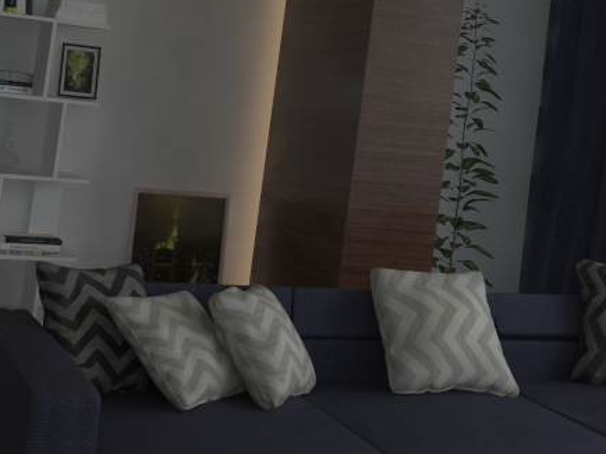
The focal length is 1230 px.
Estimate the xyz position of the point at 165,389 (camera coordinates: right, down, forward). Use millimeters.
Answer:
(-391, 458, 3768)

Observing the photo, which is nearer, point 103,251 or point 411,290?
point 411,290

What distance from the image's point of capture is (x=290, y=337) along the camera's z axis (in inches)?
160

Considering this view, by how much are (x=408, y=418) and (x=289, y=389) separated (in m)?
0.38

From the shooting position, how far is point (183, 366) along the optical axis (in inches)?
150

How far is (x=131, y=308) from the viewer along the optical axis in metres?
3.84

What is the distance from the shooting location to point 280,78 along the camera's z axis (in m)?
6.27

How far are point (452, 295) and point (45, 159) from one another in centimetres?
241

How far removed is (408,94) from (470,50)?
4.60ft

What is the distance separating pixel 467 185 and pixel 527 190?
79 centimetres

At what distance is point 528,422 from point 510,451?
0.31m

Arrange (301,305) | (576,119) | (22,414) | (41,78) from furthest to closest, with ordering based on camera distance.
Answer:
(576,119) → (41,78) → (301,305) → (22,414)

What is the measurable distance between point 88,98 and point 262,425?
109 inches

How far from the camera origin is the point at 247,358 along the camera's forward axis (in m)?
3.92

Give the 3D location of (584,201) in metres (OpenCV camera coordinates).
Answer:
(1.49, -0.12, 6.51)

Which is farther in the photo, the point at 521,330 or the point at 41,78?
the point at 41,78

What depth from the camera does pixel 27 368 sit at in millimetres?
3358

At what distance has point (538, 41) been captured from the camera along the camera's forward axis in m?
6.91

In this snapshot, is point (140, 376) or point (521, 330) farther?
point (521, 330)

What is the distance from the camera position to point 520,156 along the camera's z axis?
22.9ft

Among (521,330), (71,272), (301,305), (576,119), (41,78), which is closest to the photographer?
(71,272)

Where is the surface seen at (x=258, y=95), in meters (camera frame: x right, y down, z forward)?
(-0.23, -0.68, 6.44)

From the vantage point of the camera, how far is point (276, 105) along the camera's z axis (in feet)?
20.7
